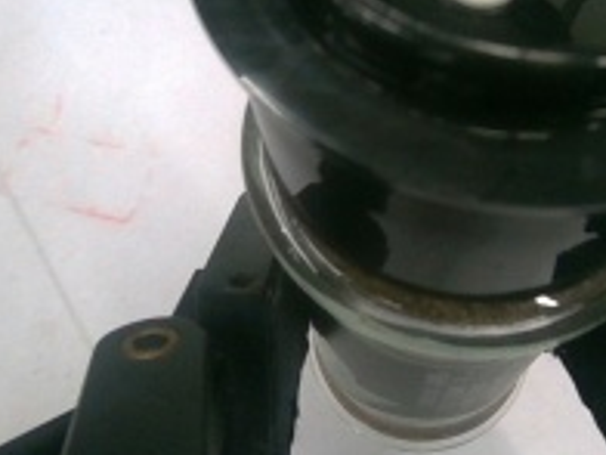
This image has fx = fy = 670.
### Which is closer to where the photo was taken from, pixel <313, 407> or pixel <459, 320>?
Pixel <459, 320>

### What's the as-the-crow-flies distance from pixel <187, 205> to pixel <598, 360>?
5.2 in

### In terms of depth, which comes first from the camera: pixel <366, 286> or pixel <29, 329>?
Pixel <366, 286>

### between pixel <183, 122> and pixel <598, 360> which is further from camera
Pixel <183, 122>

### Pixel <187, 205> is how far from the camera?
7.7 in

